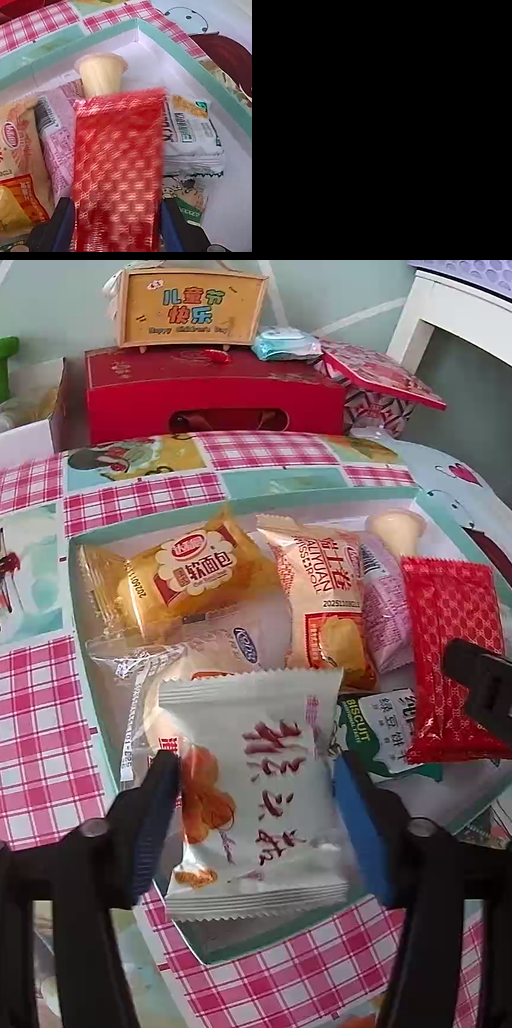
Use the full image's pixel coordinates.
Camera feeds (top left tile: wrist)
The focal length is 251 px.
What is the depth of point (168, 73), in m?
0.231
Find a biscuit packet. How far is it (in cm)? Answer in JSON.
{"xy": [195, 136], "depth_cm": 15.1}
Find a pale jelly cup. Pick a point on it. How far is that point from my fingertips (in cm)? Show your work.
Where the fingertips would meet: at (115, 207), depth ~ 12.9 cm
Pale jelly cup: at (101, 71), depth ~ 19.9 cm
Ahead = object depth - fingertip depth = 19.9 - 12.9 = 7.0 cm
Right of the fingertips ~ -1.1 cm
Down from the fingertips ~ -9.1 cm
Total distance = sqrt(ahead**2 + right**2 + down**2) = sqrt(7.0**2 + (-1.1)**2 + (-9.1)**2) = 11.5 cm
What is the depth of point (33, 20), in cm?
29.2
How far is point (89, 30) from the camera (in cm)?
27.4
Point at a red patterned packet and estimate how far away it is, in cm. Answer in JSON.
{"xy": [118, 177], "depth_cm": 13.5}
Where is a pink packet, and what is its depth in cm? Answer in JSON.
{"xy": [56, 144], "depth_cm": 16.7}
